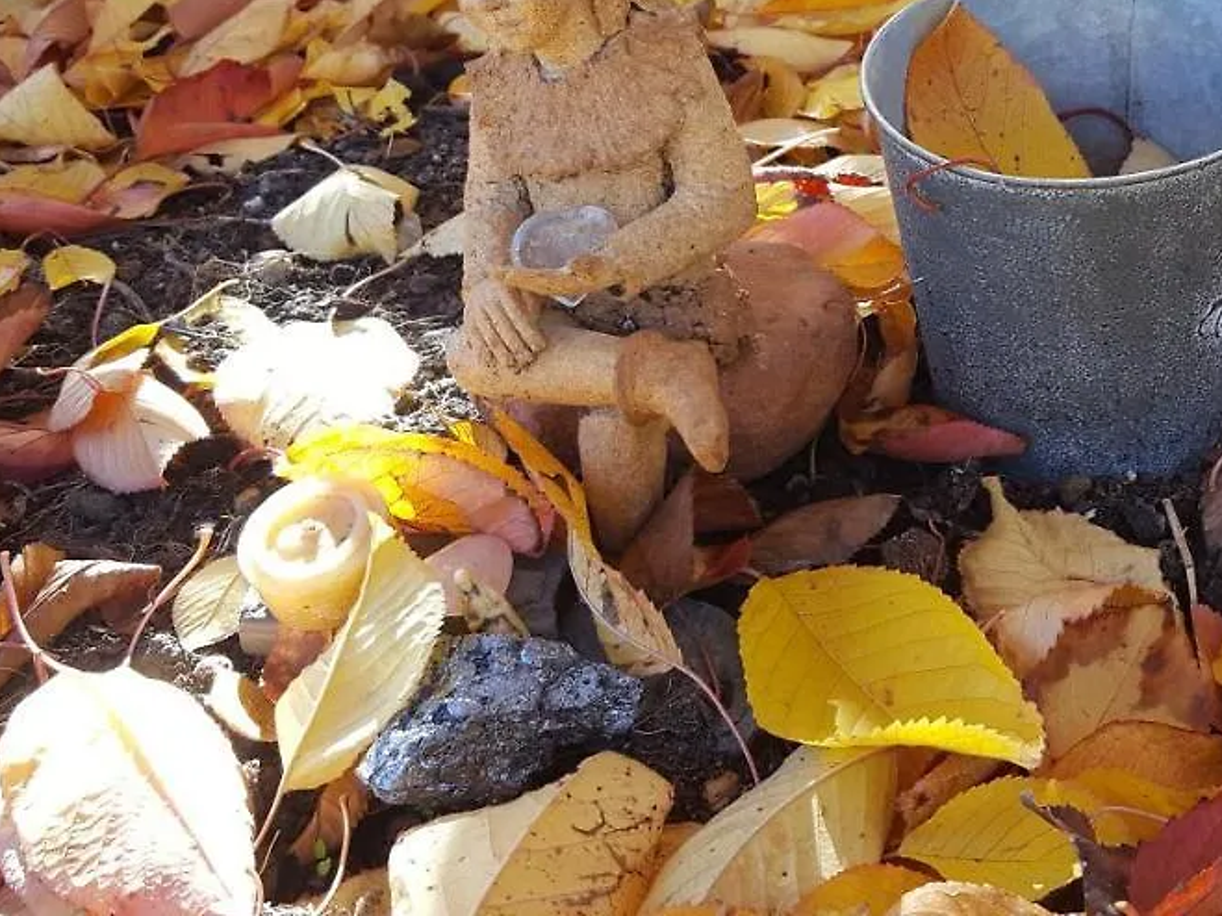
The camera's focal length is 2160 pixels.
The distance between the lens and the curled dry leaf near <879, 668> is 483 mm.
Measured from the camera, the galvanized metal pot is 508 mm away.
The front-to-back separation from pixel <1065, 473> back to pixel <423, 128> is 188 mm.
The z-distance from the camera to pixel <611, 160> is 499 mm.
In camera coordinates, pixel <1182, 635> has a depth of 499 mm.
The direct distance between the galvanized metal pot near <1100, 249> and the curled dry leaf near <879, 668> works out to 110 mm.
